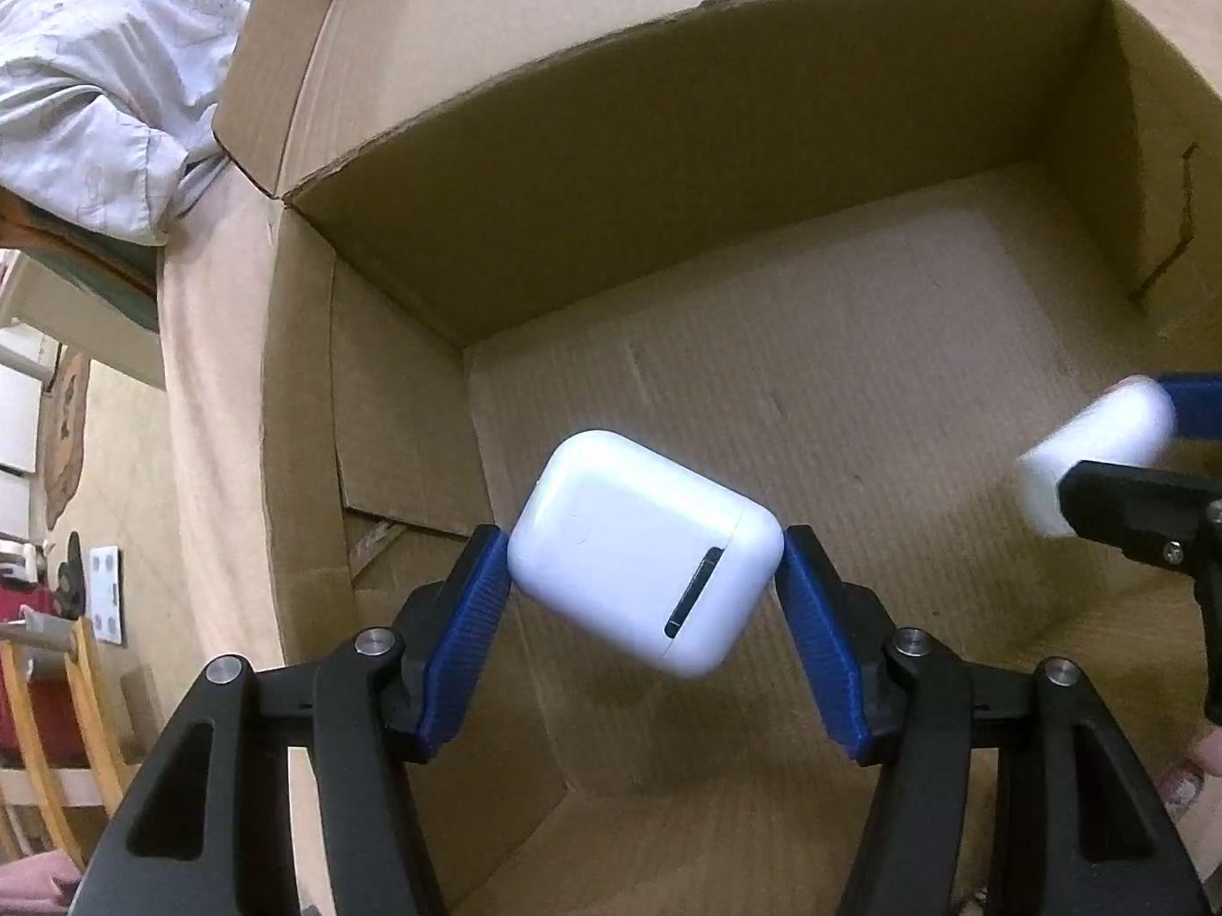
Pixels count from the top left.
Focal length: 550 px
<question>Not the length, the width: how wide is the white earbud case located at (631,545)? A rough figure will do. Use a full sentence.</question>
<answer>The white earbud case located at (631,545) is approximately 50 mm in width.</answer>
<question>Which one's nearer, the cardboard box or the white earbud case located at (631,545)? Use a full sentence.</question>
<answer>Between the white earbud case located at (631,545) and the cardboard box, the nearer to the camera turns out to be the white earbud case.</answer>
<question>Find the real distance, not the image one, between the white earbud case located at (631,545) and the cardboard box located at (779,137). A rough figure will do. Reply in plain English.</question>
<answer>Straight-line distance, the white earbud case located at (631,545) to the cardboard box located at (779,137): 126 mm.</answer>
